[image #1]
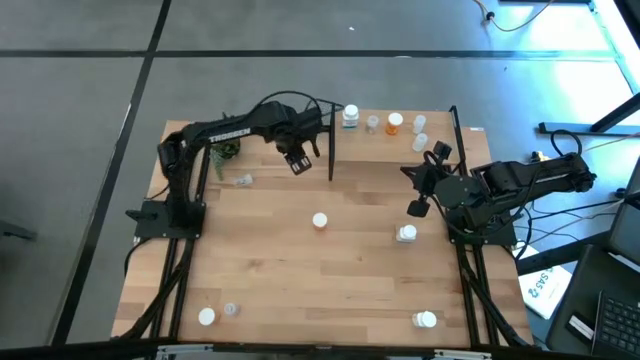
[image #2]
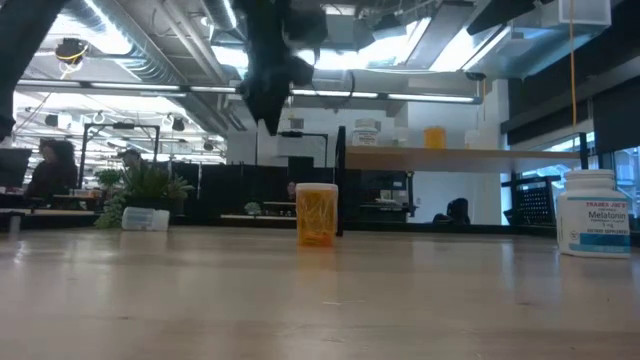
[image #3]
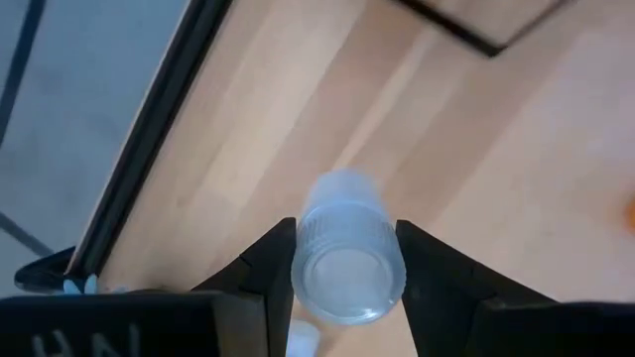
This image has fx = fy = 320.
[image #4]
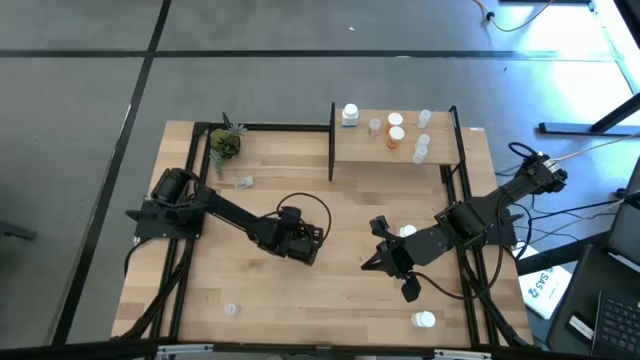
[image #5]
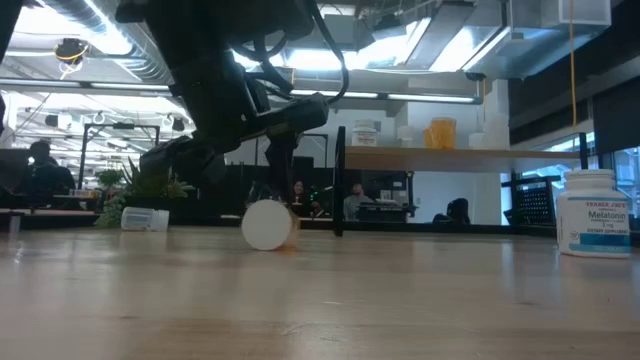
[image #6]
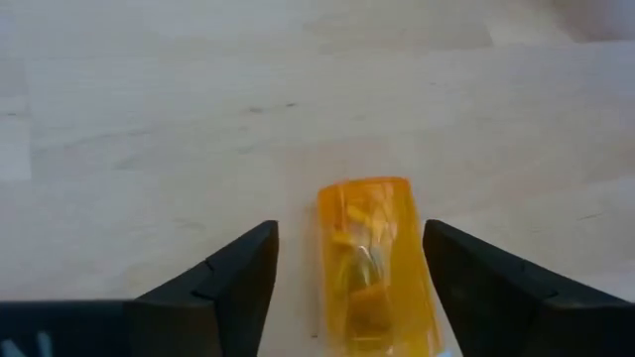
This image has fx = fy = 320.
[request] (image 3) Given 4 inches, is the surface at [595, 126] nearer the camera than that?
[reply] nope
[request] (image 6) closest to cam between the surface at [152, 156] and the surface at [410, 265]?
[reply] the surface at [410, 265]
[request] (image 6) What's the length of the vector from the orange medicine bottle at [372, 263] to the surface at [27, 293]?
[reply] 4.7 inches
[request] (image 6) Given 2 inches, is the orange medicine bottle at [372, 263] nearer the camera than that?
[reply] nope
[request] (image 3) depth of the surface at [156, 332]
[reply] 1.4 inches
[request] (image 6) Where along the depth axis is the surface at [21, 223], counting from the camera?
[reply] 4.5 inches
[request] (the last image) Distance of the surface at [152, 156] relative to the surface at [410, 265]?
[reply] 4.3 inches
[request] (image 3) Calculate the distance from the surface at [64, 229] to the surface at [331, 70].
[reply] 66.5 inches
